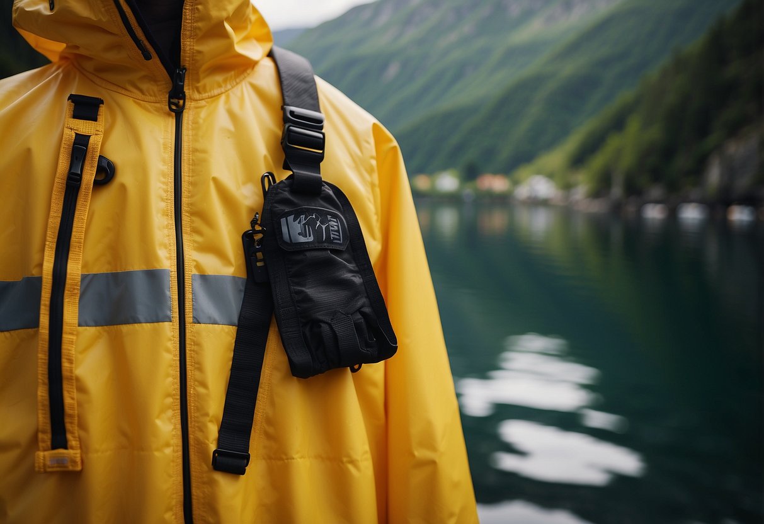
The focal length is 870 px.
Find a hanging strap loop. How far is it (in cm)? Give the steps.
Location: (65, 286)
Edges: (50, 470), (80, 97)
Size in the image = √((80 − 50)² + (470 − 97)²) = 374 px
Physical size ≈ 39.6 cm
Depth = focal length × physical size / size in the image = 870 × 39.6 / 374 = 92.1 cm
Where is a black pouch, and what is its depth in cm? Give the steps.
Location: (322, 281)
Edges: (288, 177), (352, 370)
Size in the image = √((352 − 288)² + (370 − 177)²) = 203 px
Physical size ≈ 22.6 cm
Depth = focal length × physical size / size in the image = 870 × 22.6 / 203 = 96.9 cm
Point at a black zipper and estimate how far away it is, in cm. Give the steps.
Location: (60, 291)
Edges: (50, 447), (75, 133)
Size in the image = √((75 − 50)² + (447 − 133)²) = 315 px
Physical size ≈ 33.3 cm
Depth = focal length × physical size / size in the image = 870 × 33.3 / 315 = 92.0 cm
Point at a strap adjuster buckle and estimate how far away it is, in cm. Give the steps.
Location: (302, 135)
Edges: (296, 107), (308, 162)
Size in the image = √((308 − 296)² + (162 − 107)²) = 56 px
Physical size ≈ 6.4 cm
Depth = focal length × physical size / size in the image = 870 × 6.4 / 56 = 99.4 cm
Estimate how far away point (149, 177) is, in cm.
96.0
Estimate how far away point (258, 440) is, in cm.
96.9
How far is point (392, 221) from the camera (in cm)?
104.8
